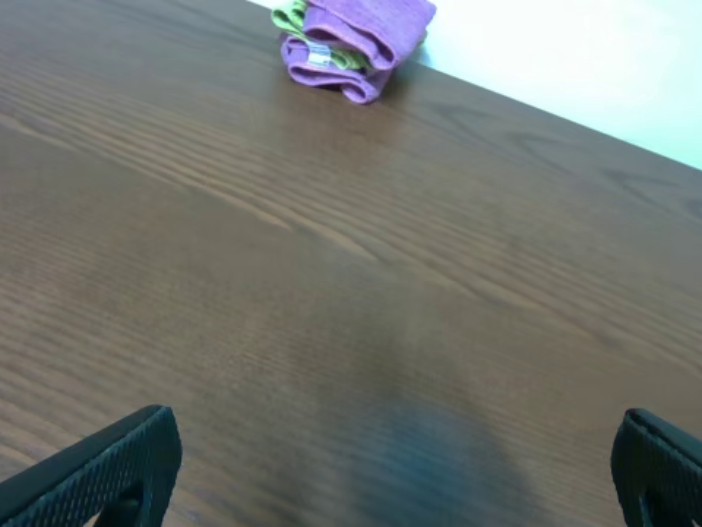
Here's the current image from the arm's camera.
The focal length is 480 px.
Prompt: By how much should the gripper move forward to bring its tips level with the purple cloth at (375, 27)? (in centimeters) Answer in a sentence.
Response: The fingertips would come level with the purple cloth at (375, 27) after a forward move of 39.0 cm.

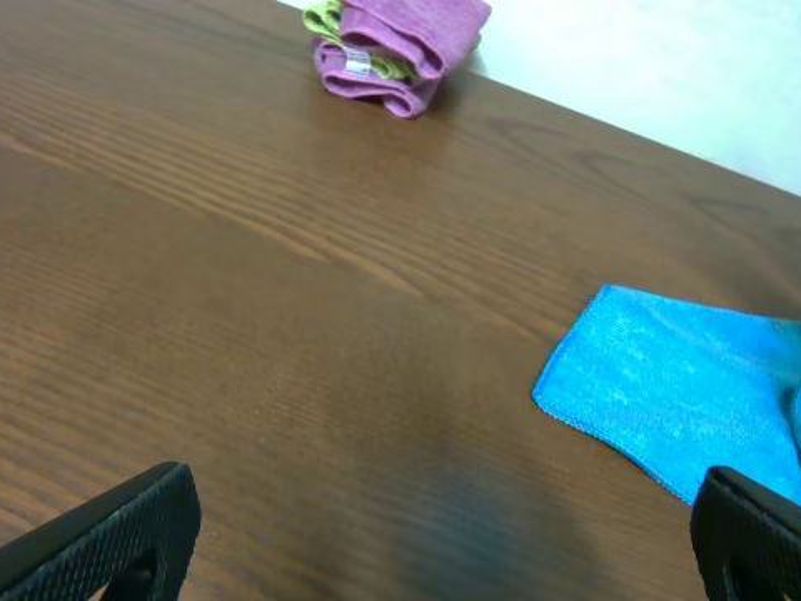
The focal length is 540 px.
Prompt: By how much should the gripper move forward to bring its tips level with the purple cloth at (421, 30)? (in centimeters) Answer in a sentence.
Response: The fingertips would come level with the purple cloth at (421, 30) after a forward move of 39.0 cm.

